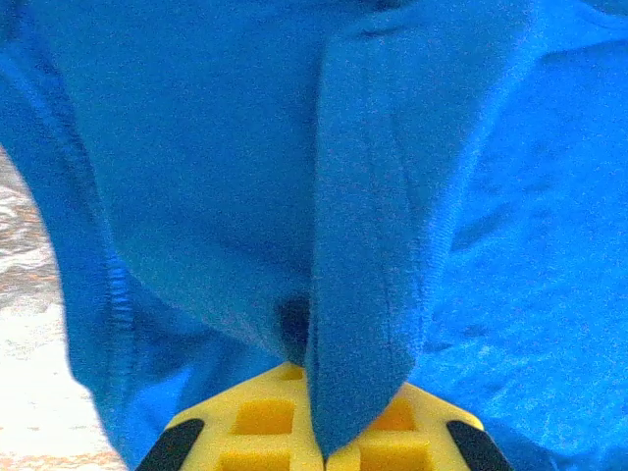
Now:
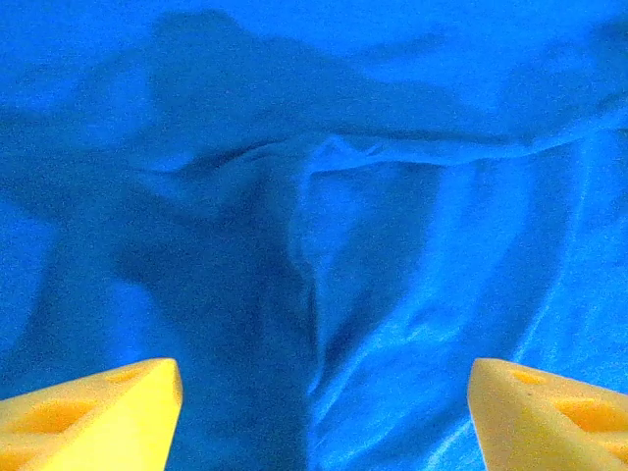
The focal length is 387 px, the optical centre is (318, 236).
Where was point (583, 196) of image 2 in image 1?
out of view
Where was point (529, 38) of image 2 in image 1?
out of view
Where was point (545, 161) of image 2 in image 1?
out of view
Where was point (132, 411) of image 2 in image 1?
on the gripper
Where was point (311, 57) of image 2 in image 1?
out of view
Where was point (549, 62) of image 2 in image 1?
out of view
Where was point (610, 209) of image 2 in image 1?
out of view
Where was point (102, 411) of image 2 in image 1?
on the gripper
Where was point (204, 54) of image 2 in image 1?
out of view
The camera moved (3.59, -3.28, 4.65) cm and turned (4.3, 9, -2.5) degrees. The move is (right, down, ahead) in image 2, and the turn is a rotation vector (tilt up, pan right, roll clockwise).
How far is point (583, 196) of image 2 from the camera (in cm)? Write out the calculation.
Match in image 1: out of view, so can't triangulate
Depth by eye ≈ 18.9 cm
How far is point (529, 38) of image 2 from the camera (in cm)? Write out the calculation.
Match in image 1: out of view, so can't triangulate
Depth by eye ≈ 17.2 cm
